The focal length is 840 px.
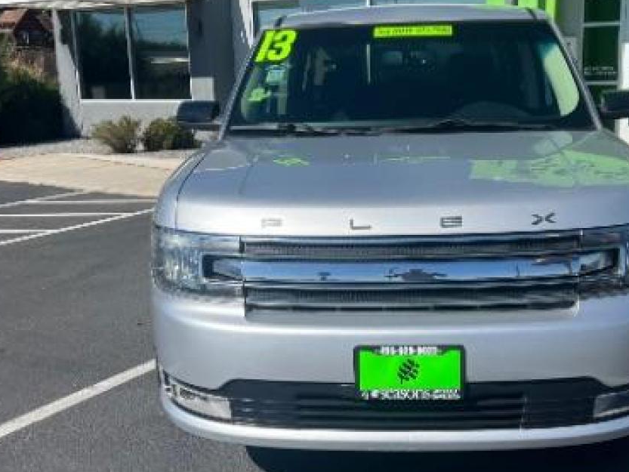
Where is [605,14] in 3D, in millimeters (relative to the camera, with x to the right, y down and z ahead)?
(4544, -3450, 12958)

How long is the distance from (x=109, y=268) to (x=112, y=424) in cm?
340

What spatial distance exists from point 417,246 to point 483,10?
7.35 ft

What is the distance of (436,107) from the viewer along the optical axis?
13.1ft

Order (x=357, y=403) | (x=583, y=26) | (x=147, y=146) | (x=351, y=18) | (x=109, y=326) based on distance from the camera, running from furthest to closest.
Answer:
1. (x=147, y=146)
2. (x=583, y=26)
3. (x=109, y=326)
4. (x=351, y=18)
5. (x=357, y=403)

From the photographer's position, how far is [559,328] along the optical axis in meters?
2.68

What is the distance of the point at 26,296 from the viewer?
6.48 meters

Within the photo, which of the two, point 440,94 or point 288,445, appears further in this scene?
point 440,94

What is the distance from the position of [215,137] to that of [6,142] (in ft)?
50.9

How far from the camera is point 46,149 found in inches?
668

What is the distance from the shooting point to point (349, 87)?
4172mm

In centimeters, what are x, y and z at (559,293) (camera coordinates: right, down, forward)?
(82, 19, 277)

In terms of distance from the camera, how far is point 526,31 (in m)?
4.33

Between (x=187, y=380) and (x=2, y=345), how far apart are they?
9.15 ft

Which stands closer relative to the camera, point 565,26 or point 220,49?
point 565,26

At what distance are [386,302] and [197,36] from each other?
48.0 ft

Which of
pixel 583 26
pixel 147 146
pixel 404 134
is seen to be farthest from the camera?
pixel 147 146

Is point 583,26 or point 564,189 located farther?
point 583,26

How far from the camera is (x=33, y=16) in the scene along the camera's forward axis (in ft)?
141

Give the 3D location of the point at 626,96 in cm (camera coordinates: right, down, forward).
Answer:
(166, -75, 442)

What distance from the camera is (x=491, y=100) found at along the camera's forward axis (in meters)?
4.03

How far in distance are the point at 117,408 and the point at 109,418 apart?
0.41 feet

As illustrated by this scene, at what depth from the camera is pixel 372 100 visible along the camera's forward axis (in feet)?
13.4
